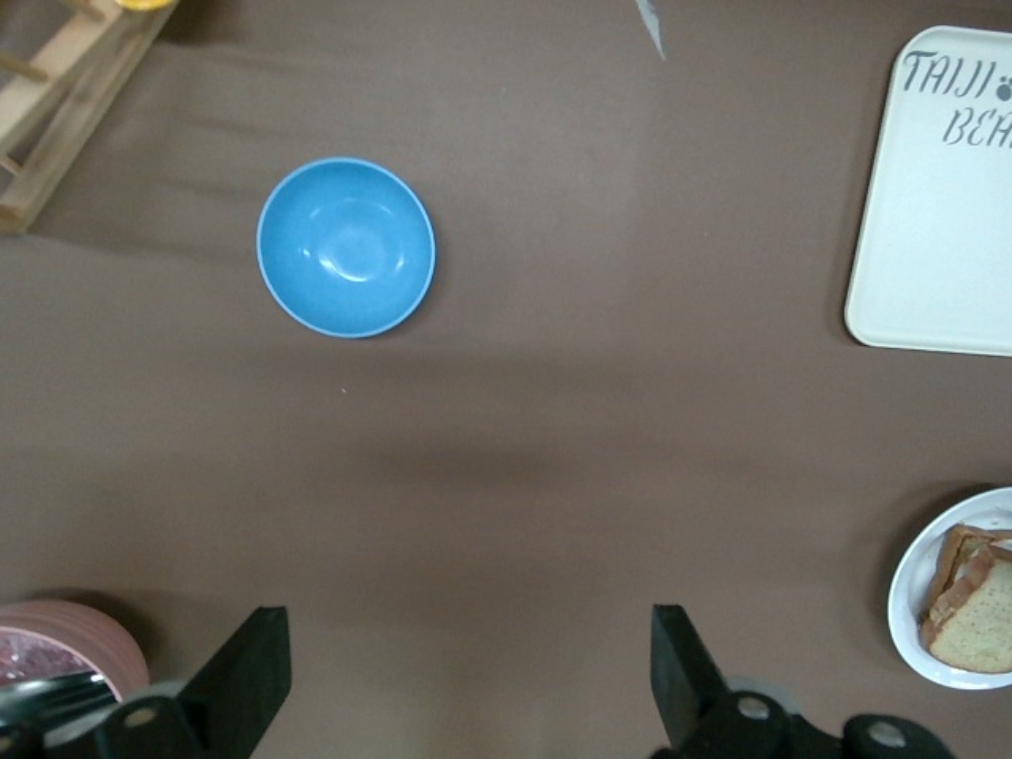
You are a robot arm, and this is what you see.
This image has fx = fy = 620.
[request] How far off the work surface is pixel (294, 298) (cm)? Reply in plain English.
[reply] It's 3.8 cm up.
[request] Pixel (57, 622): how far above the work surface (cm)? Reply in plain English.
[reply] It's 6.0 cm up.
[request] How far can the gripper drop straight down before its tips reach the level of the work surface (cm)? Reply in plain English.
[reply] The tips are 38.6 cm up.
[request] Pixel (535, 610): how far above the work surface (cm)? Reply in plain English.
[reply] It's 0.0 cm up.
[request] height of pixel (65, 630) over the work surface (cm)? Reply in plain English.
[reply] It's 6.7 cm up.
